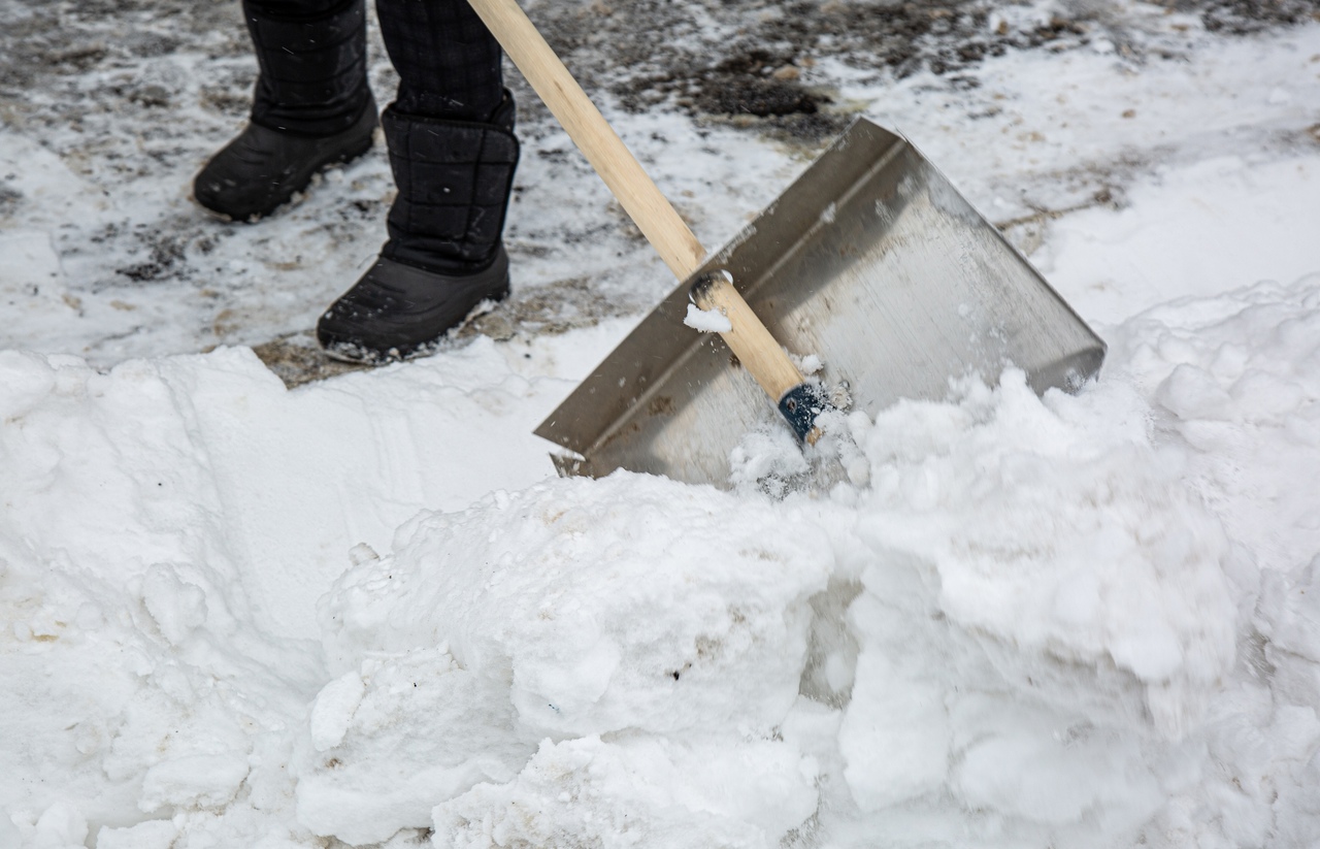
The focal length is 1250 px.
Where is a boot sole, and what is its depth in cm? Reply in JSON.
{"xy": [420, 349], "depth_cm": 143.9}
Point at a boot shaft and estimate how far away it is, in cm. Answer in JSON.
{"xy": [449, 188], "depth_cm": 140.6}
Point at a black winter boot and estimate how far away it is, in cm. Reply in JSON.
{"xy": [430, 239], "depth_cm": 144.8}
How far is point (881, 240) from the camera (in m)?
1.086
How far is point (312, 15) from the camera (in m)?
1.531
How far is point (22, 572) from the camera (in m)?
1.003
